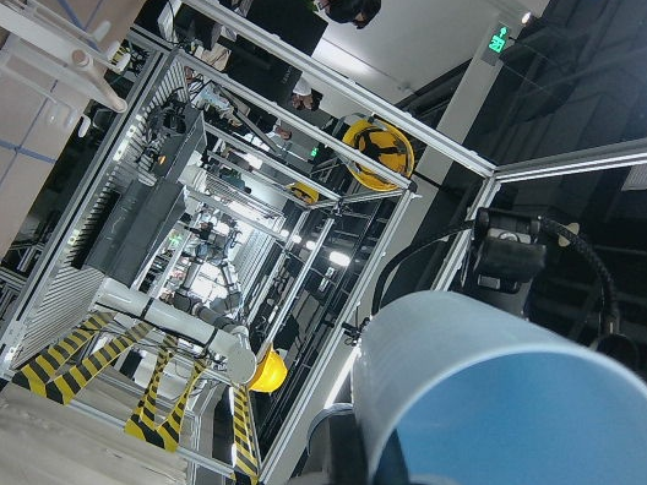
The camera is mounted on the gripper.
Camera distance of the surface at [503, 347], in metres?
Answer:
0.13
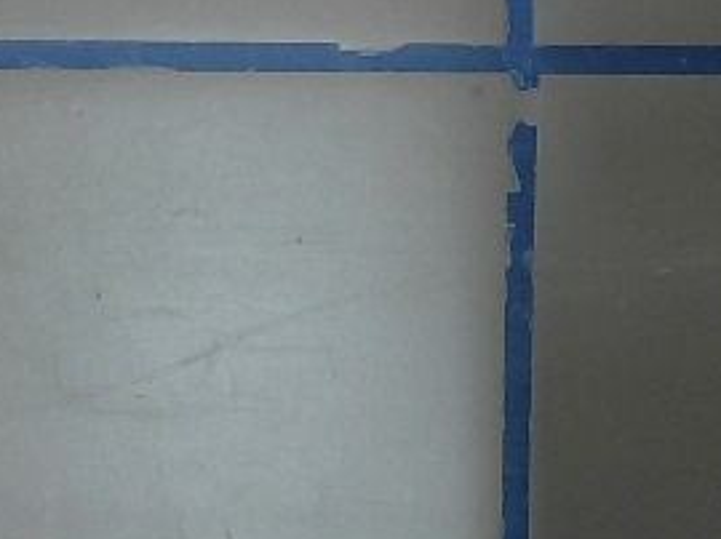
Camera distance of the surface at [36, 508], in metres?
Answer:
0.47
